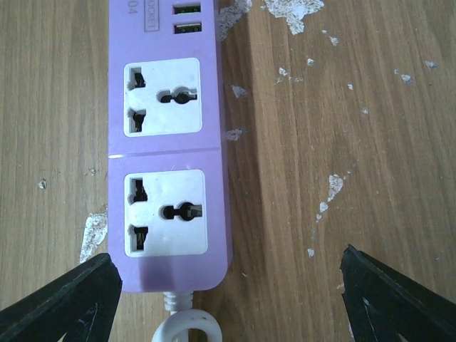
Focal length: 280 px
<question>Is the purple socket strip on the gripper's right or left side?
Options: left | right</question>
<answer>left</answer>
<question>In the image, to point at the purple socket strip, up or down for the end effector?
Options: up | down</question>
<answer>up</answer>
